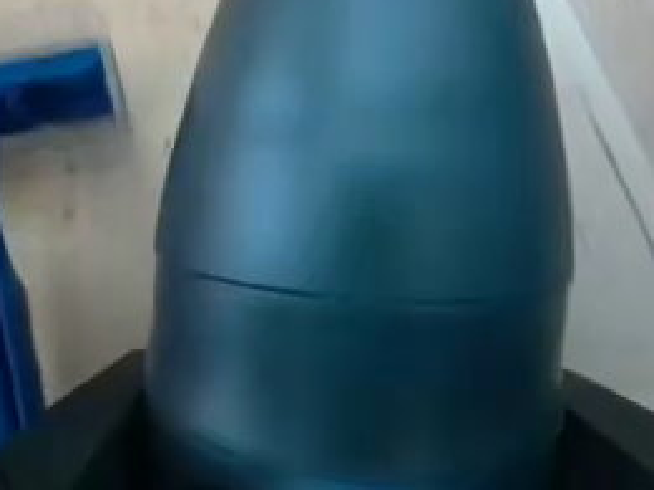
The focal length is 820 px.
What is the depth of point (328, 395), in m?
0.075
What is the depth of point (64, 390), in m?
0.119
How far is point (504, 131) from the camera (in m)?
0.077
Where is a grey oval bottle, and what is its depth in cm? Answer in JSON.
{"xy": [358, 290], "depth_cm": 7.3}
